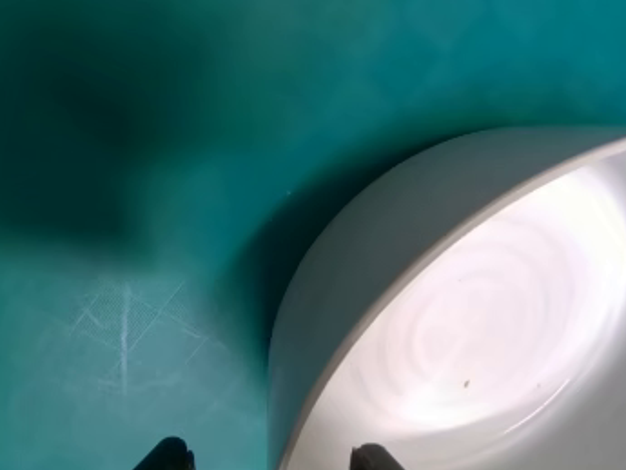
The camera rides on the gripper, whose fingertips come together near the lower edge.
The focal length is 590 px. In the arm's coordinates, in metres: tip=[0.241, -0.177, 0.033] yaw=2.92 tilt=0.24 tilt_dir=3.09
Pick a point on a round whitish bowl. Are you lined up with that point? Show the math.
Round whitish bowl: pixel (565, 322)
Spot straight below the gripper: (264, 456)
Gap right in the picture ≈ 0.086 m
Gap up in the picture ≈ -0.004 m
Picture right, in the arm's axes = (cos(yaw), sin(yaw)) = (cos(2.92), sin(2.92)) = (-0.976, 0.220)
Picture up, in the arm's axes = (-sin(yaw), cos(yaw)) = (-0.220, -0.976)
Move = gap right * picture right + gap up * picture up = 0.086 * (-0.976, 0.220) + (-0.004) * (-0.220, -0.976) = (-0.083, 0.023) m
Goal = tip + move = (0.241, -0.177) + (-0.083, 0.023) = (0.158, -0.154) m
Distance to move = sqrt((-0.083)^2 + 0.023^2) = 0.086 m
Lined up (within 0.02 m)? 0.086 >= 0.02, so no
